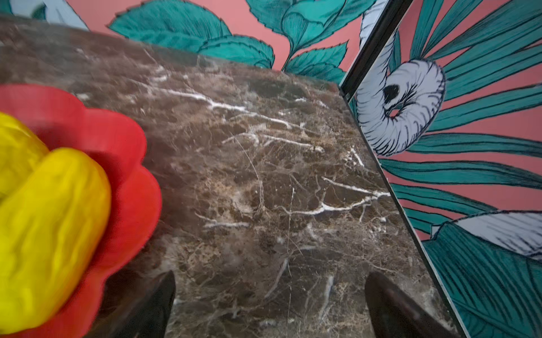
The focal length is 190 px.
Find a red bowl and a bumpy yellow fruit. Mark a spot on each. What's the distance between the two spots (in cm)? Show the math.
Red bowl: at (98, 131), depth ≈ 19.5 cm
Bumpy yellow fruit: at (55, 213), depth ≈ 13.2 cm
Difference in the image plane ≈ 7.0 cm
Depth difference = 19.5 − 13.2 = 6.3 cm
Straight-line distance = √(difference in the image plane² + depth difference²) = √(7.0² + 6.3²) = 9.4 cm
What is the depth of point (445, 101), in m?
0.307
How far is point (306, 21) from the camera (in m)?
0.368
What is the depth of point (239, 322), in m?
0.165
